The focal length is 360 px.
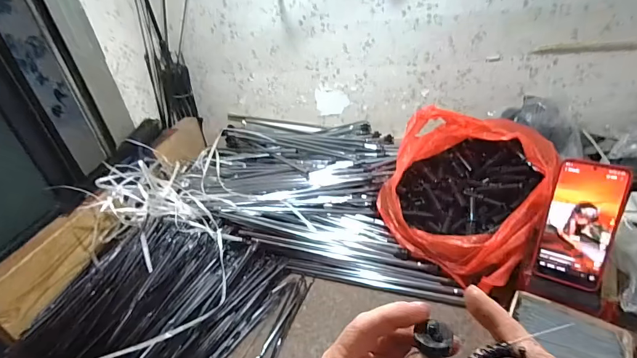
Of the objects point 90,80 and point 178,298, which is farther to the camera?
point 90,80

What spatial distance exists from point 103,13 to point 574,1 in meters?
0.911

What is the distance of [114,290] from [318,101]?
595 mm

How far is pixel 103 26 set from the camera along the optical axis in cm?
73.3

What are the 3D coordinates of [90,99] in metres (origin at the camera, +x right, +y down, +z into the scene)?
(-0.454, -0.159, 0.720)

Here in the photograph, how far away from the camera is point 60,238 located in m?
0.600

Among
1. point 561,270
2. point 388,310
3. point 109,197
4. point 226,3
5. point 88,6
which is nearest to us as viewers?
point 388,310

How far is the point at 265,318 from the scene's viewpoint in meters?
0.564

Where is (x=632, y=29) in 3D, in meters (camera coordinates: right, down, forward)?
(0.581, -0.276, 0.668)

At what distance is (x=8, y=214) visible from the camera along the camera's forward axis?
1.315 metres

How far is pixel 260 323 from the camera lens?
55.8cm

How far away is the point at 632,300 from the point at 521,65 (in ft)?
1.585

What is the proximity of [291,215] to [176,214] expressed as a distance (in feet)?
0.687

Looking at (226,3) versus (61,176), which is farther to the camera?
(61,176)

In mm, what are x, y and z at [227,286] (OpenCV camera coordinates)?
(-146, 172, 580)

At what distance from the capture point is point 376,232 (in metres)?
0.667

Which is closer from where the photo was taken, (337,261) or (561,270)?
(561,270)

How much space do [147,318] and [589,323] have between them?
61.4 centimetres

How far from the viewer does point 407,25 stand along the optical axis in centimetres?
75.3

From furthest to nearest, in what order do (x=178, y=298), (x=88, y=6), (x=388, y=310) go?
(x=88, y=6) > (x=178, y=298) > (x=388, y=310)

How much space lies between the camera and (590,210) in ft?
1.534

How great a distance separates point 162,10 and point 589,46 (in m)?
0.905

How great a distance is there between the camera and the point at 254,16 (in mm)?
815
